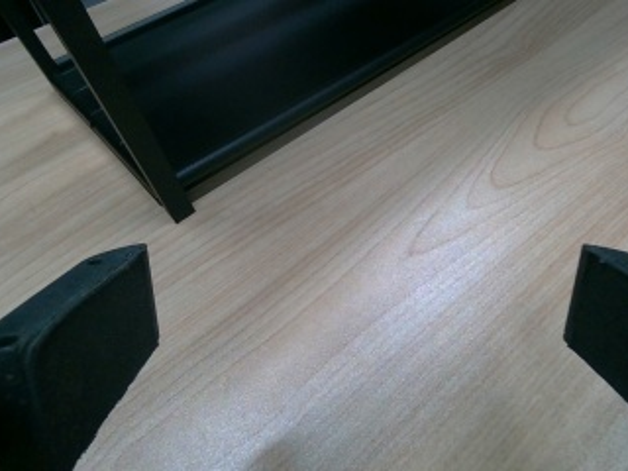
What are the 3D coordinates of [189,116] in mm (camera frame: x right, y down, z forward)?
(-84, -80, 288)

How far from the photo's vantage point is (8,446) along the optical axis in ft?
0.192

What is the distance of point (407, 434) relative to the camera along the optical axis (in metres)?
0.146

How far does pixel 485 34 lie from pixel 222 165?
0.233m

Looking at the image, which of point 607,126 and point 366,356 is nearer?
point 366,356

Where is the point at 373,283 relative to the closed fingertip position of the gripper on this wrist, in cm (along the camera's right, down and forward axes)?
(1.6, 1.5, 7.8)

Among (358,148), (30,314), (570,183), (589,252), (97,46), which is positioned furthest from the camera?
(358,148)

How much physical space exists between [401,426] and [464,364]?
0.111 feet

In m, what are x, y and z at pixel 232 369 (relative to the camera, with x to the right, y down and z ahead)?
(-0.033, 0.055, 0.173)

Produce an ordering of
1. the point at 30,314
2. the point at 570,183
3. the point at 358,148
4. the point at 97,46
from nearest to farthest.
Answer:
the point at 30,314 < the point at 97,46 < the point at 570,183 < the point at 358,148

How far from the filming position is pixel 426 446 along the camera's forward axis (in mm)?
143

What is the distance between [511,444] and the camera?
0.139 metres

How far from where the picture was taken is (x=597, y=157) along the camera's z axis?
223 millimetres

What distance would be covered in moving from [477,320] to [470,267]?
2.7cm

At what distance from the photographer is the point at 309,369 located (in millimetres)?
168

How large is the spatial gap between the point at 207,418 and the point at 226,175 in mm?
144

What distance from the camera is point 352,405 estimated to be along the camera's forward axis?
0.512 ft

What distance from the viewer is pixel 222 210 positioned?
239 mm

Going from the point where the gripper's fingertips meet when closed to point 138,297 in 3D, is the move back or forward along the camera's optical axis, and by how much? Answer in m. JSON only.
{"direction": "back", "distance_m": 0.025}

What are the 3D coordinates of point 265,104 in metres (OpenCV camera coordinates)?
(-0.032, -0.086, 0.281)

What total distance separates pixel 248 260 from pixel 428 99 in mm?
166

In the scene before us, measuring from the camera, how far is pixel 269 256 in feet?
0.694

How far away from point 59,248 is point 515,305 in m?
0.236

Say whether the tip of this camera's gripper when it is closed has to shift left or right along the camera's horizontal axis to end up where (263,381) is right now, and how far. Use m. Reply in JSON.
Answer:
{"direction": "left", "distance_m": 0.030}

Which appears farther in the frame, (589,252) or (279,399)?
(279,399)

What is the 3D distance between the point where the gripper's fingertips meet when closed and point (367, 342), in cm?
7.1
